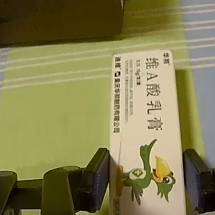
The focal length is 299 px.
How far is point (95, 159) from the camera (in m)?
0.12
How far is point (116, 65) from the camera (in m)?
0.16
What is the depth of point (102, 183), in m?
0.12
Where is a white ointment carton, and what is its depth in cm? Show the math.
Position in the image: (147, 135)
Edges: (109, 145), (181, 143)
Span in pixels = √((181 - 109)² + (145 - 143)²) = 72 px
Physical span ≈ 3.4 cm
Distance from the camera = focal length · physical span / span in pixels = 299 · 3.4 / 72 = 14.1 cm
